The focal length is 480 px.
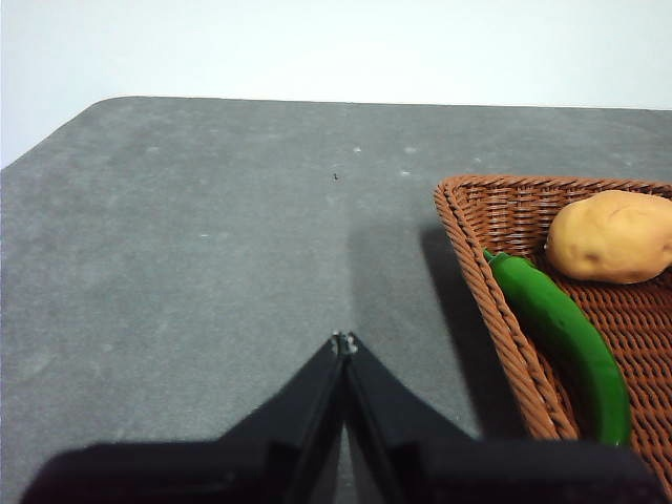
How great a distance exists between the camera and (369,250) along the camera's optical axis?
0.391 meters

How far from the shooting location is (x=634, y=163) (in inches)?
22.66

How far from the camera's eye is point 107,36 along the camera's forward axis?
0.672m

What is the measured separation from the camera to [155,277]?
348 millimetres

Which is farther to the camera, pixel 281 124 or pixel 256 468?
pixel 281 124

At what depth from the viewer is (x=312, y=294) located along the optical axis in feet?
1.116

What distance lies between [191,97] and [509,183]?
1.775 feet

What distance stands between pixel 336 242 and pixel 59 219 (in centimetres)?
23.8

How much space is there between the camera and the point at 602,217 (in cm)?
31.4

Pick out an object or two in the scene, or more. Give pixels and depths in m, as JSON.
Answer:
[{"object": "wicker basket", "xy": [473, 236], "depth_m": 0.291}, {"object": "yellow-brown potato", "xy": [611, 236], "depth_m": 0.309}, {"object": "green pepper", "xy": [562, 336], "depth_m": 0.262}]

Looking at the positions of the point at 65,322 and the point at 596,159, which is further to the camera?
the point at 596,159

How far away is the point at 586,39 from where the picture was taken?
710mm

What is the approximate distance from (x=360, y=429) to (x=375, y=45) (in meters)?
0.691

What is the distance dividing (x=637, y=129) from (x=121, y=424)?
2.430 ft

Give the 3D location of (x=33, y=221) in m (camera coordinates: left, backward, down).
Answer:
(0.263, -0.406, -0.027)

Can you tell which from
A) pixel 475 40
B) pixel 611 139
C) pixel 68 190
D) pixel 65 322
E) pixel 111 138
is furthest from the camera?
pixel 475 40

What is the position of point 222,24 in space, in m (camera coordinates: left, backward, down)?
(0.171, -0.672, -0.320)

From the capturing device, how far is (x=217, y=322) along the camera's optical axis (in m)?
0.311
